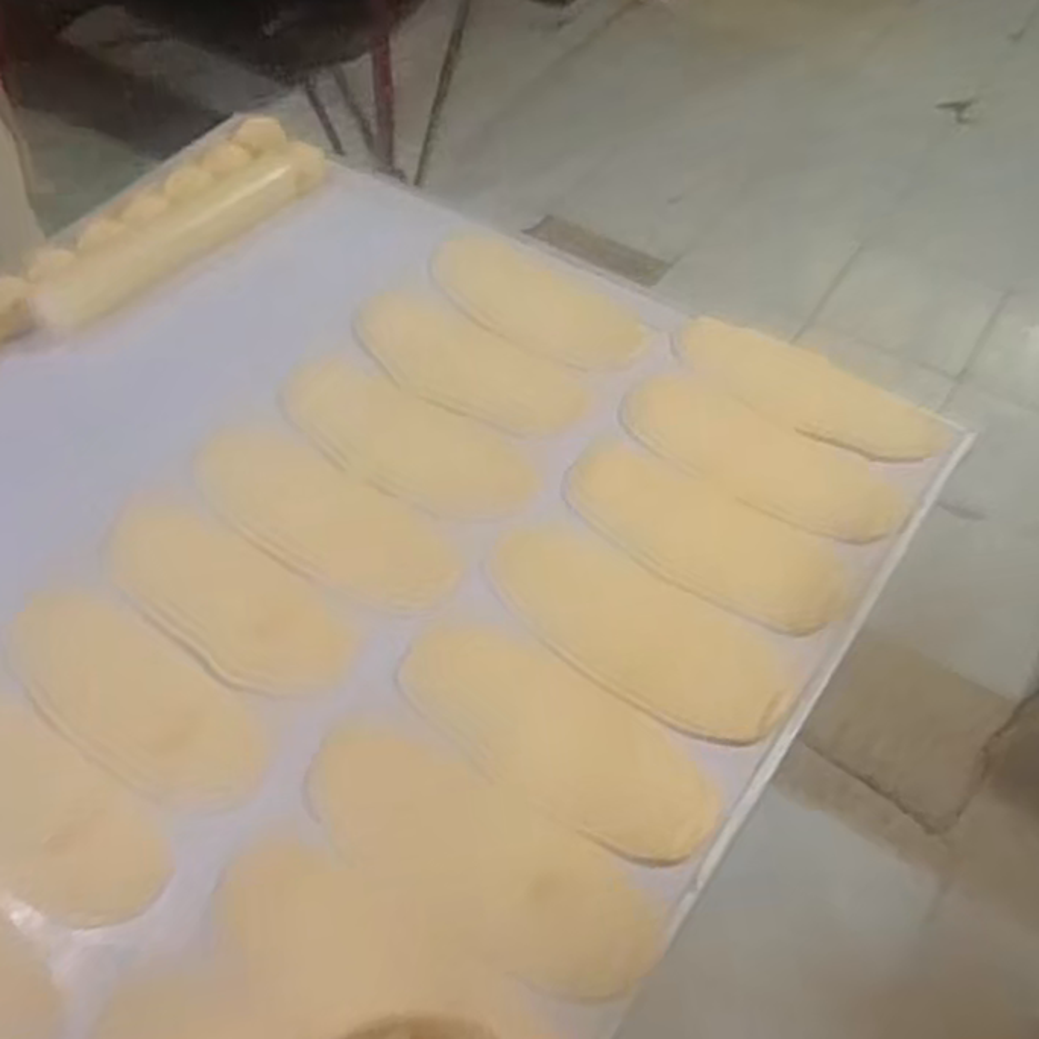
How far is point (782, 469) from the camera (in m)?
0.830
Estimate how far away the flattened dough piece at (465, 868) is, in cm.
66.0
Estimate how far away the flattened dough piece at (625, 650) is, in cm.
74.1
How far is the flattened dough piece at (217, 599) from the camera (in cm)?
75.3
